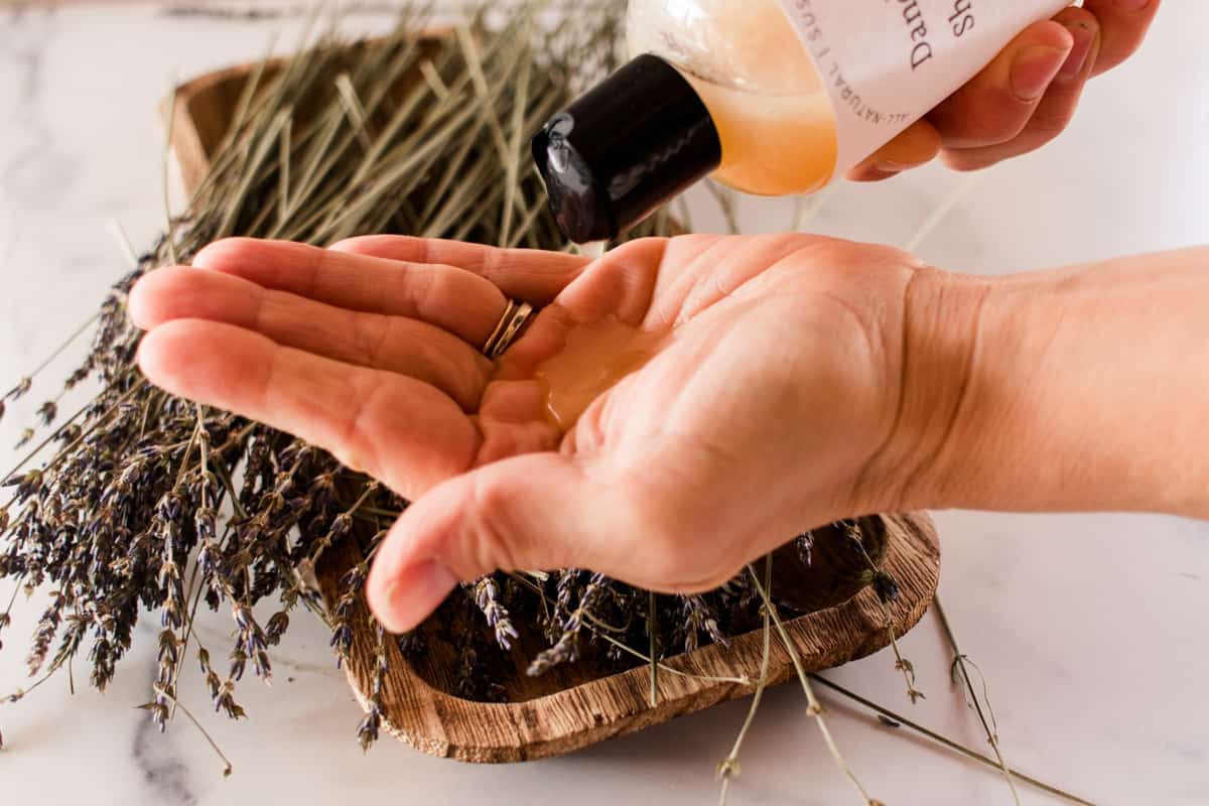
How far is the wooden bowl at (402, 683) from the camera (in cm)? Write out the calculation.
Endpoints: (171, 93), (915, 626)
True size ≈ 19.5 cm
Size in the image = √((915 − 171)² + (626 − 93)²) = 915 px
Focal length ≈ 1830 px
Depth = focal length × true size ÷ size in the image = 1830 × 19.5 ÷ 915 = 39.0 cm
